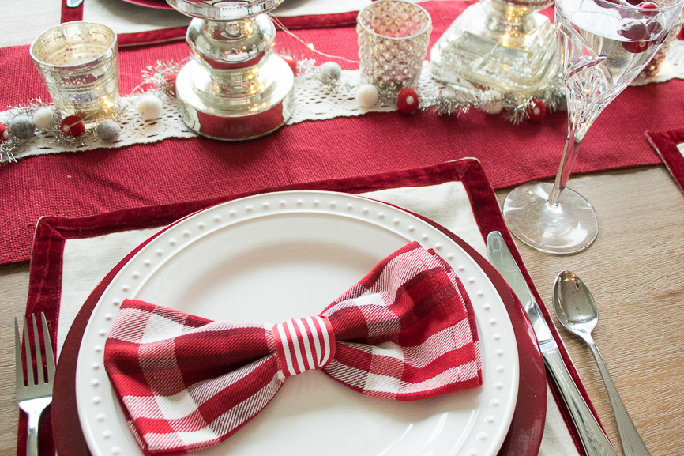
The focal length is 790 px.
Check the length of the glass base. (in centimetres) Round it.
Answer: 8 cm
Check the length of the bow tie folded napkin at pixel (257, 358). (in centimetres) Round it.
Answer: 21 cm
Judging by the image, how wide do you think the mercury glass votive holder at pixel (80, 69) is in centimetres? Round it.
Answer: 7 cm
Checking: how far is the bow tie folded napkin at pixel (257, 358) from the silver spoon at pixel (583, 325) in centimetres? Round it.
Answer: 23 cm
